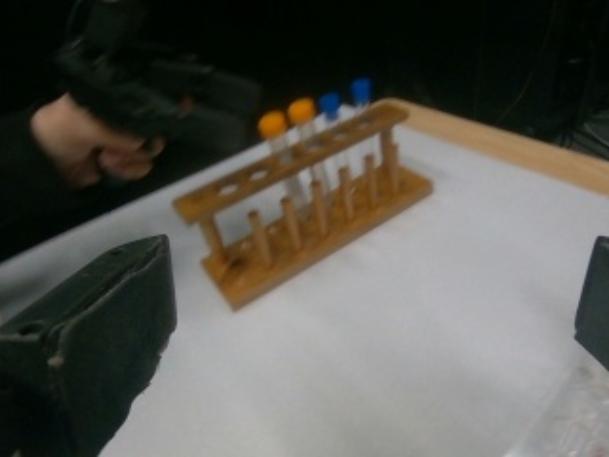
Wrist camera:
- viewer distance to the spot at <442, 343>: 0.293 meters
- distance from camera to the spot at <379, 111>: 0.415 meters
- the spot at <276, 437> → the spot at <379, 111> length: 0.308 meters
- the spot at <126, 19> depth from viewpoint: 0.285 meters
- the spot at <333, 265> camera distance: 0.376 meters
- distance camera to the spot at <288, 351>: 0.313 meters
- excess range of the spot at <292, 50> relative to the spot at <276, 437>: 1.051 meters
